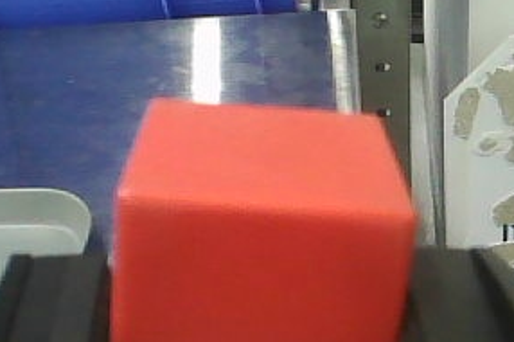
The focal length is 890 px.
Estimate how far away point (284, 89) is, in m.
0.518
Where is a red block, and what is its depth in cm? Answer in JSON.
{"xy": [263, 252], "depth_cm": 9.5}
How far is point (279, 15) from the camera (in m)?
0.589
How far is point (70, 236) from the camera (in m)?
0.426
